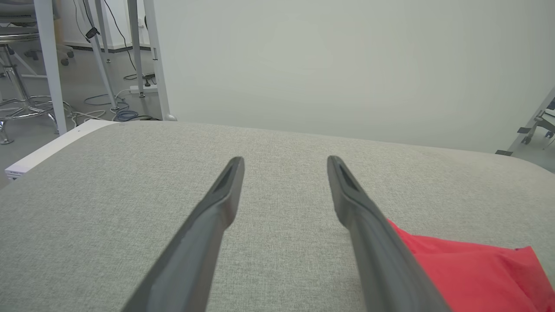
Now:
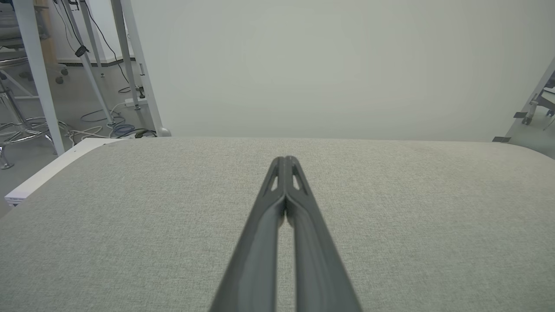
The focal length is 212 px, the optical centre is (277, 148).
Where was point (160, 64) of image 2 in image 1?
[174, 50]
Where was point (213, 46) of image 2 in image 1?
[229, 36]
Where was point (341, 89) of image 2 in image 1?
[351, 90]
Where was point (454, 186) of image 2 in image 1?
[462, 189]
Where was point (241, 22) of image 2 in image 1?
[259, 15]
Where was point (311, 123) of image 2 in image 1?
[319, 122]
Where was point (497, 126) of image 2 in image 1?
[500, 139]
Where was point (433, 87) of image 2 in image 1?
[442, 96]
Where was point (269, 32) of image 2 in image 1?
[286, 27]
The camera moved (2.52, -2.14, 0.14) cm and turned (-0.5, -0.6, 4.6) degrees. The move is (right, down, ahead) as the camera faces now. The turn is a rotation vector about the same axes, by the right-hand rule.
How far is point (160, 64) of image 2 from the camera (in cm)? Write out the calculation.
Same point in image 1: (174, 50)
Lens distortion: small
Without the rotation = (174, 50) rotated by (0.5, 0.6, -4.6) degrees = (169, 57)
Shift in x = 169 - 160 = 9 px, too small to triangulate
Estimated depth: about 61.2 cm
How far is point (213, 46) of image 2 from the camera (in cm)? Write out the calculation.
Same point in image 1: (229, 36)
Lens distortion: small
Without the rotation = (229, 36) rotated by (0.5, 0.6, -4.6) degrees = (222, 38)
Shift in x = 222 - 213 = 9 px, too small to triangulate
Estimated depth: about 57.8 cm
